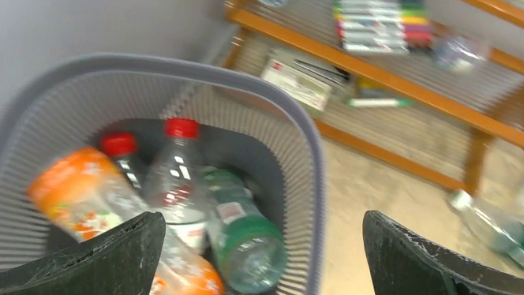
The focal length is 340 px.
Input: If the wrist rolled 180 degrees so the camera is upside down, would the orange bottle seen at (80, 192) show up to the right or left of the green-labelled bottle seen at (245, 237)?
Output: right
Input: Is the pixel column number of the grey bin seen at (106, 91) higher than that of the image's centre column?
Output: no
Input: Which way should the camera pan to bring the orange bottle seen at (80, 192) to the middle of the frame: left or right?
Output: left
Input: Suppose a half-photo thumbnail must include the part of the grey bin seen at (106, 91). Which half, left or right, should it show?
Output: left
